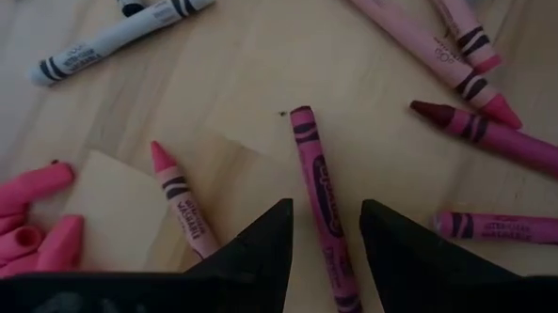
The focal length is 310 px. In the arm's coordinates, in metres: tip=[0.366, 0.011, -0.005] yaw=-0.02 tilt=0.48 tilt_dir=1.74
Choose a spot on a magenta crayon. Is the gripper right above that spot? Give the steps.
Magenta crayon: at (318, 186)
Spot straight below the gripper: (331, 214)
Error right in the image ≈ -0.004 m
Error up in the image ≈ 0.010 m
Image right, in the arm's axes = (cos(yaw), sin(yaw)) = (cos(-0.02), sin(-0.02)) = (1.000, -0.020)
Image up, in the arm's axes = (-sin(yaw), cos(yaw)) = (0.020, 1.000)
Move = error right * image right + error up * image up = -0.004 * (1.000, -0.020) + 0.010 * (0.020, 1.000) = (-0.004, 0.010) m
Target = tip + move = (0.366, 0.011) + (-0.004, 0.010) = (0.362, 0.021) m
Distance to move = sqrt((-0.004)^2 + 0.010^2) = 0.011 m
Lined up (within 0.02 m)? 0.011 < 0.02, so yes
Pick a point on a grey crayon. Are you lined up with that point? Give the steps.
Grey crayon: at (123, 32)
Spot straight below the gripper: (331, 214)
Error right in the image ≈ -0.079 m
Error up in the image ≈ 0.070 m
Image right, in the arm's axes = (cos(yaw), sin(yaw)) = (cos(-0.02), sin(-0.02)) = (1.000, -0.020)
Image up, in the arm's axes = (-sin(yaw), cos(yaw)) = (0.020, 1.000)
Move = error right * image right + error up * image up = -0.079 * (1.000, -0.020) + 0.070 * (0.020, 1.000) = (-0.078, 0.072) m
Target = tip + move = (0.366, 0.011) + (-0.078, 0.072) = (0.288, 0.083) m
Distance to move = sqrt((-0.078)^2 + 0.072^2) = 0.106 m
Lined up (within 0.02 m)? 0.106 >= 0.02, so no
